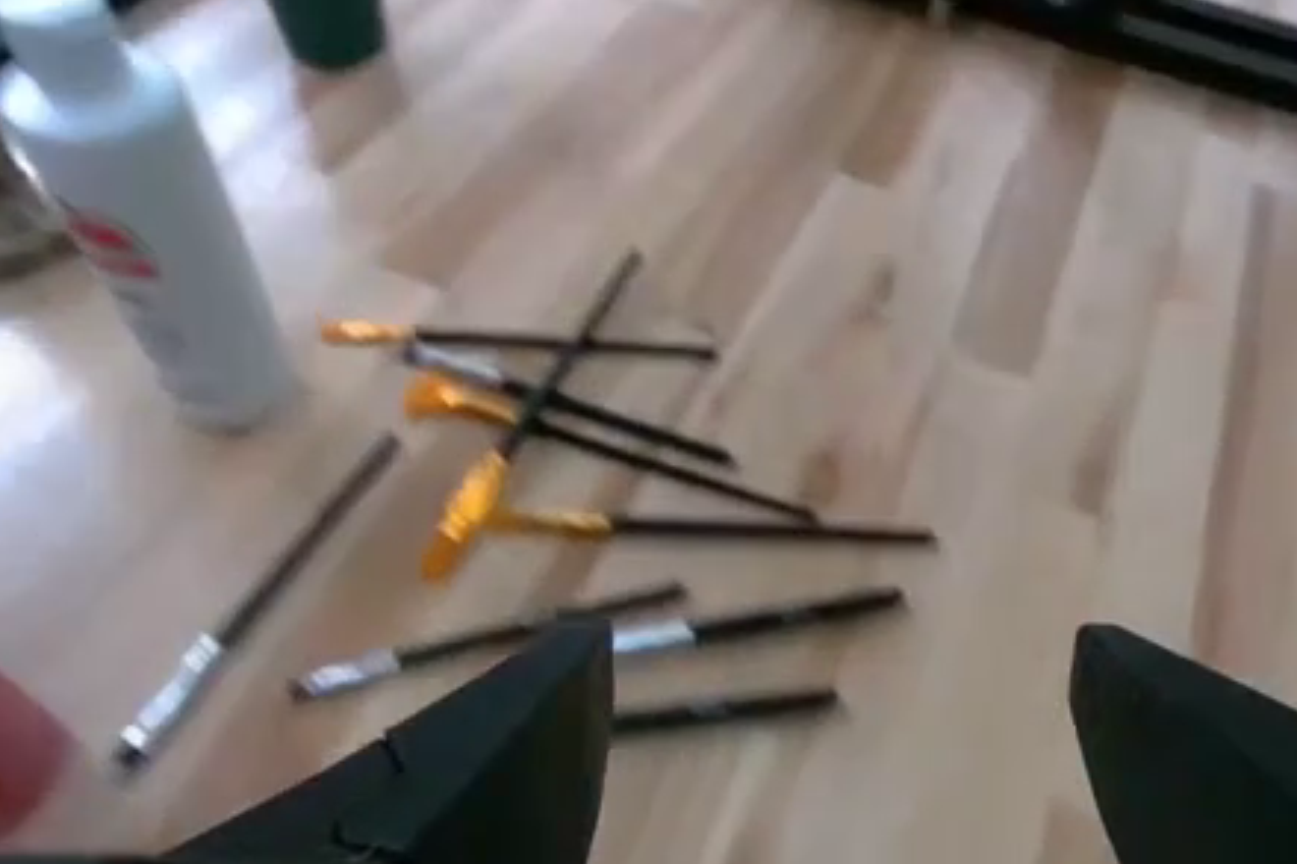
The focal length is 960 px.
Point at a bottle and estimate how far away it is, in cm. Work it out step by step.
Pixel: (92, 107)
Endpoints: (71, 235), (208, 150)
Span in pixels = sqrt((208 - 71)^2 + (235 - 150)^2) = 161 px
Actual span ≈ 5.0 cm
Depth = focal length * actual span / span in pixels = 960 * 5.0 / 161 = 29.8 cm
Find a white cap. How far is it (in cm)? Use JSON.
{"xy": [54, 16], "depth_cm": 25.9}
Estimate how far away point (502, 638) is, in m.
0.340
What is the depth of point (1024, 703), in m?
0.347
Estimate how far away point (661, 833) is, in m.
0.308
